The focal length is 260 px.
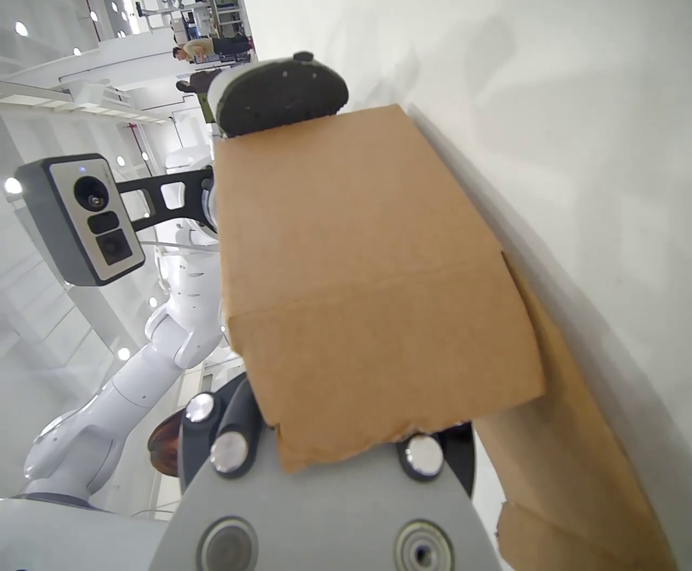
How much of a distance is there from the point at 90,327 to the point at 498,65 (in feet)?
18.259

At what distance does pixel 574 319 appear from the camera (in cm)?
6.4

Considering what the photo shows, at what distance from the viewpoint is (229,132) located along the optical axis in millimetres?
105

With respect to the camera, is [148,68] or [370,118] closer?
[370,118]

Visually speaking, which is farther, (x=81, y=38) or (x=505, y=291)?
(x=81, y=38)

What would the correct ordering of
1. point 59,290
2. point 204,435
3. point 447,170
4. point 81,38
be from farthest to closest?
point 81,38 → point 59,290 → point 447,170 → point 204,435

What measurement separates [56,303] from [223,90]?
5251mm

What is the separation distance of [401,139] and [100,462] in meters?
0.649

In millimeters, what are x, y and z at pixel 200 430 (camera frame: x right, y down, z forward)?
(-34, 39, 62)

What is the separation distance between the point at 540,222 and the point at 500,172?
0.019m

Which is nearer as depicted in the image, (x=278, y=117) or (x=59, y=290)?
(x=278, y=117)

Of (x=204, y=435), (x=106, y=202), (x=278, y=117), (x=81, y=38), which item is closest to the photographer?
(x=204, y=435)

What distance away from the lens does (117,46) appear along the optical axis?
13.073ft

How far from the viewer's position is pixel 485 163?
0.254 ft

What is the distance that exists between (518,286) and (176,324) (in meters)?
0.484

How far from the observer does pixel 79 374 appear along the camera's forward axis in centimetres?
350.6

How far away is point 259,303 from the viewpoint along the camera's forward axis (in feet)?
0.222

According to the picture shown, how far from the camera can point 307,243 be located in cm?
7.7

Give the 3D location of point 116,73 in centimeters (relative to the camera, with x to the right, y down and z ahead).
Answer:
(-394.3, -356.3, 419.1)

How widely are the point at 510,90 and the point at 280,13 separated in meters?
0.287

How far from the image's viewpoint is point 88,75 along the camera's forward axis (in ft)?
13.367

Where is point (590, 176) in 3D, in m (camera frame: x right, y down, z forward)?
(0.054, -0.021, 0.051)

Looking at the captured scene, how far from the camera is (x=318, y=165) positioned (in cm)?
9.2
